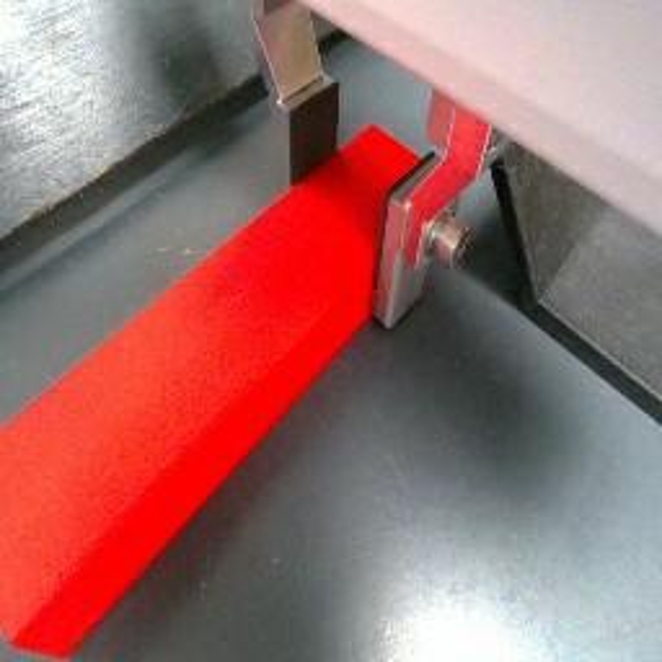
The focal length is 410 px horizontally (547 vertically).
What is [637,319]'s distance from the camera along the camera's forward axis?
5.28 inches

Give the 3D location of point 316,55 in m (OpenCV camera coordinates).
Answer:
(-0.002, -0.075, 0.144)

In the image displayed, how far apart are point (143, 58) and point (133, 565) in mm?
151

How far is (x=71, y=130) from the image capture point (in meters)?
0.16

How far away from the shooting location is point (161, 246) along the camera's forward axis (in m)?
0.16

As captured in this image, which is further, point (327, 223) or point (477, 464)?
point (327, 223)

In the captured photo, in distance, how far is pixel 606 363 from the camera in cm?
12.9

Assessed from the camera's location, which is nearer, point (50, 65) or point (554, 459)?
point (554, 459)

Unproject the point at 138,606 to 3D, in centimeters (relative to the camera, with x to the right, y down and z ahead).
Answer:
(-4.7, 5.1, 10.1)

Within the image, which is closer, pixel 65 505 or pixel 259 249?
pixel 65 505

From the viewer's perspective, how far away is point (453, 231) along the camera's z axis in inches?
4.71

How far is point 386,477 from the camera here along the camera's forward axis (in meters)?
0.12

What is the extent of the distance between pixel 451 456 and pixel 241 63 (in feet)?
0.54

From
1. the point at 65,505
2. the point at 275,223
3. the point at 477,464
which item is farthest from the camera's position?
the point at 275,223

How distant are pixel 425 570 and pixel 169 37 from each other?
0.610ft

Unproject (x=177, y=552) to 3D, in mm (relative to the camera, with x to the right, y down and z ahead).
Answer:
(-39, 44, 107)

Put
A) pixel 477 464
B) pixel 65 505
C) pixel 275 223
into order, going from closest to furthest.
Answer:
pixel 65 505
pixel 477 464
pixel 275 223

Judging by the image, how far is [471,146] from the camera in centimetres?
11.3

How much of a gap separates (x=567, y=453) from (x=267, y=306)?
9.6 centimetres

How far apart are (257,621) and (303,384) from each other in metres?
0.05

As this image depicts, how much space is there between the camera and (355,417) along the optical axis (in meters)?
0.12

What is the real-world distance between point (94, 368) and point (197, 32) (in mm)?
130

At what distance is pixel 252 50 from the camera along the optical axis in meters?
0.20
